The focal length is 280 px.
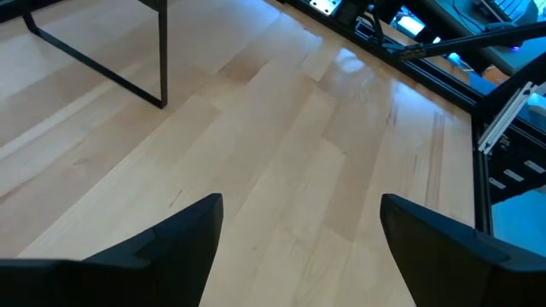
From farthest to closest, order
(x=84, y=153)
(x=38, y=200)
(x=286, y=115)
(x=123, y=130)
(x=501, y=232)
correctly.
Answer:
1. (x=501, y=232)
2. (x=286, y=115)
3. (x=123, y=130)
4. (x=84, y=153)
5. (x=38, y=200)

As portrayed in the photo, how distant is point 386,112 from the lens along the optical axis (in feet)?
1.663

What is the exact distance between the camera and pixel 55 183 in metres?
0.272

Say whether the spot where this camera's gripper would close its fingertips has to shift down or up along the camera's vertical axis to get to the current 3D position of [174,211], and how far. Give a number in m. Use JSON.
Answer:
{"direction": "down", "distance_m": 0.040}

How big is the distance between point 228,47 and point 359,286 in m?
0.405

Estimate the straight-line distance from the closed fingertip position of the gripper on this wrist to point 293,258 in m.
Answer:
0.221

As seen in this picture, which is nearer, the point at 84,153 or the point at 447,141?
the point at 84,153

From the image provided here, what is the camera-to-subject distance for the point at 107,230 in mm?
265

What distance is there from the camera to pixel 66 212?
262 mm

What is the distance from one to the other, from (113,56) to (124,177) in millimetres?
189

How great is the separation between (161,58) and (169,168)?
4.76 inches

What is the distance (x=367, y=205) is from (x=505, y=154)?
1.551 ft

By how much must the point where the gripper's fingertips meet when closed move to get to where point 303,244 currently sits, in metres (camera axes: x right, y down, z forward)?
(0.022, 0.084, 0.212)

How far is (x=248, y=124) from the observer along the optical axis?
1.277 feet

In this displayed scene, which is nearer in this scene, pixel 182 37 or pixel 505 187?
pixel 182 37

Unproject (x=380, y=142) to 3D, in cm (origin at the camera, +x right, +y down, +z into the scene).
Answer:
(17.5, -2.3, 45.8)

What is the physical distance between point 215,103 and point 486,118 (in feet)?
1.881

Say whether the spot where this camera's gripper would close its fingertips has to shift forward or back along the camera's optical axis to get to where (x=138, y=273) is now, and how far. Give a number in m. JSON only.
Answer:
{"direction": "back", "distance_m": 0.056}

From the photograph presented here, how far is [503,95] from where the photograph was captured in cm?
55.3

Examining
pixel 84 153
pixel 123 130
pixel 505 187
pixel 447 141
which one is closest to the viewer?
pixel 84 153

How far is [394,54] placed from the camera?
588 millimetres

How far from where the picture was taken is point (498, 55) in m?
0.666

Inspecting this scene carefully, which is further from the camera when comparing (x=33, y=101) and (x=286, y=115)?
(x=286, y=115)

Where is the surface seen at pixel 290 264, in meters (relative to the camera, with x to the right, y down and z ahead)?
(0.017, 0.120, 0.304)

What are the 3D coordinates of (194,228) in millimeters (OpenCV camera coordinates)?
(-23, 21, 78)

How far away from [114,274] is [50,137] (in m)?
0.330

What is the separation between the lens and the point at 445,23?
0.715 metres
